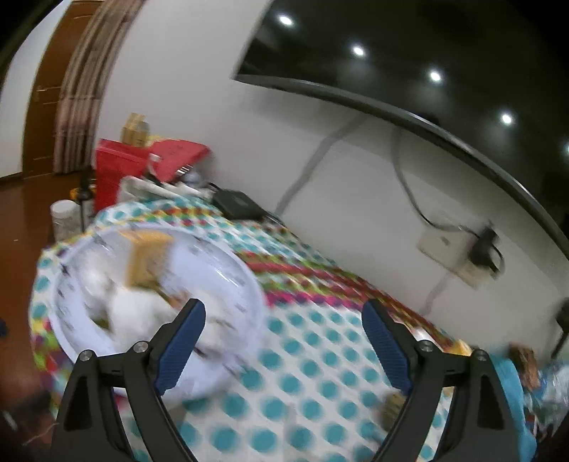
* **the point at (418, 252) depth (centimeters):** 37.6
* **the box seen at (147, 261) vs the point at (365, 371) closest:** box seen at (147, 261)
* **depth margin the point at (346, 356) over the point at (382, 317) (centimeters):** 15.3
